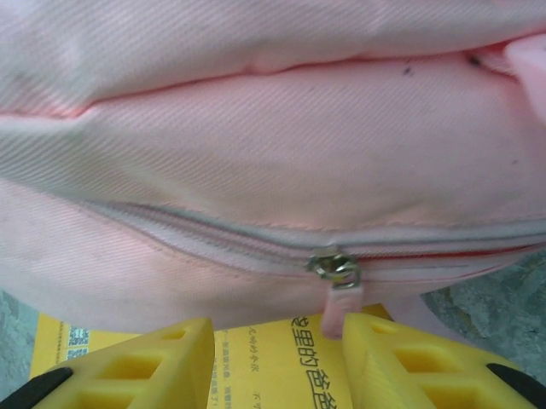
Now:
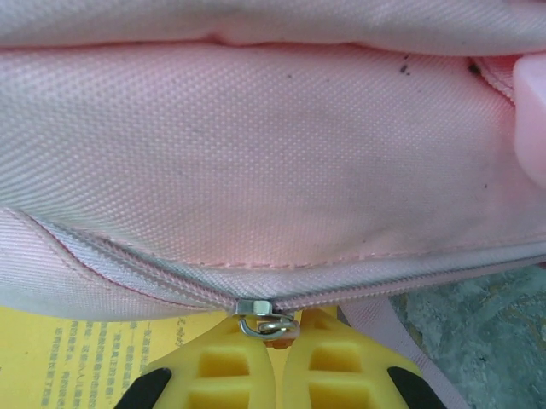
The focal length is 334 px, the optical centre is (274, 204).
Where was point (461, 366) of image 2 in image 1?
[514, 341]
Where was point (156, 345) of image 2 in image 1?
[234, 356]
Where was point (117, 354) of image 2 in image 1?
hidden
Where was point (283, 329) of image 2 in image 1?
moved
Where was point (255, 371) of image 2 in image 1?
moved
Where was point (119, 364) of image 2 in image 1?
hidden
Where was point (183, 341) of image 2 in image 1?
[257, 347]
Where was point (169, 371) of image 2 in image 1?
on the gripper
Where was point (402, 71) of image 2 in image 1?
moved
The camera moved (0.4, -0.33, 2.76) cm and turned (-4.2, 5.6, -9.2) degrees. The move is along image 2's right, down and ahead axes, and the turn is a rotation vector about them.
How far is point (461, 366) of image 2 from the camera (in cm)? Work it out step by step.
Match in image 1: (514, 341)
Lens distortion: small
Without the rotation = (514, 341) rotated by (4.2, -5.6, 9.2) degrees = (441, 337)
Parallax in y = 337 − 366 = -29 px
Pixels from centre = 337 − 204 = 133 px
Depth = (focal length × move down − pixels from centre × move ahead) / parallax = (334 × (-0.33) − 133 × 2.76) / (-29) = (-110.22 − 367.08) / (-29) = -477.3 / (-29) = 16.5 cm
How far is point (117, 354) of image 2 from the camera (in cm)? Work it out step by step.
Match in image 1: hidden, so can't triangulate
Depth ≈ 15.4 cm
